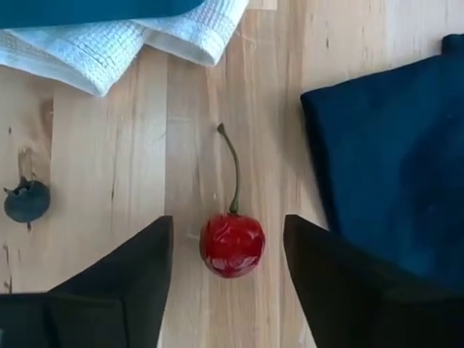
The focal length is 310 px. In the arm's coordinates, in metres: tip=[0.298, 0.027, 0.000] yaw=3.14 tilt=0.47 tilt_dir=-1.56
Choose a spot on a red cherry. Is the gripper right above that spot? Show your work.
Red cherry: pixel (233, 243)
Going straight down, the gripper lands at: (233, 228)
Gap right in the image ~ -0.001 m
Gap up in the image ~ -0.005 m
Image right, in the arm's axes = (cos(yaw), sin(yaw)) = (cos(3.14), sin(3.14)) = (-1.000, 0.002)
Image up, in the arm's axes = (-sin(yaw), cos(yaw)) = (-0.002, -1.000)
Move = gap right * image right + gap up * image up = -0.001 * (-1.000, 0.002) + (-0.005) * (-0.002, -1.000) = (0.001, 0.005) m
Target = tip + move = (0.298, 0.027) + (0.001, 0.005) = (0.299, 0.032) m
Distance to move = sqrt(0.001**2 + 0.005**2) = 0.005 m
Lined up (within 0.02 m)? 0.005 < 0.02, so yes
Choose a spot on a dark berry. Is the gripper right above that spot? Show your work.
Dark berry: pixel (28, 202)
Going straight down, the gripper lands at: (233, 228)
Gap right in the image ~ -0.072 m
Gap up in the image ~ 0.009 m
Image right, in the arm's axes = (cos(yaw), sin(yaw)) = (cos(3.14), sin(3.14)) = (-1.000, 0.002)
Image up, in the arm's axes = (-sin(yaw), cos(yaw)) = (-0.002, -1.000)
Move = gap right * image right + gap up * image up = -0.072 * (-1.000, 0.002) + 0.009 * (-0.002, -1.000) = (0.072, -0.009) m
Target = tip + move = (0.298, 0.027) + (0.072, -0.009) = (0.370, 0.018) m
Distance to move = sqrt(0.072**2 + (-0.009)**2) = 0.073 m
Lined up (within 0.02 m)? 0.073 >= 0.02, so no
